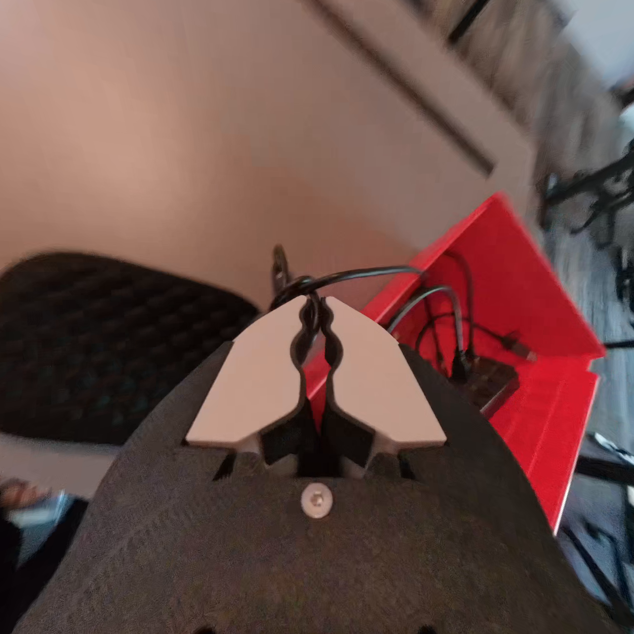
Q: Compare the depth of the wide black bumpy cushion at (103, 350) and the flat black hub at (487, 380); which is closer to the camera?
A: The wide black bumpy cushion
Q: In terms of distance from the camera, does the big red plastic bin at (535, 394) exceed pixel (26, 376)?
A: Yes
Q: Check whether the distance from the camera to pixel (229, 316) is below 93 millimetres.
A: No
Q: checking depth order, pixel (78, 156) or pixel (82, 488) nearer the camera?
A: Pixel (82, 488)
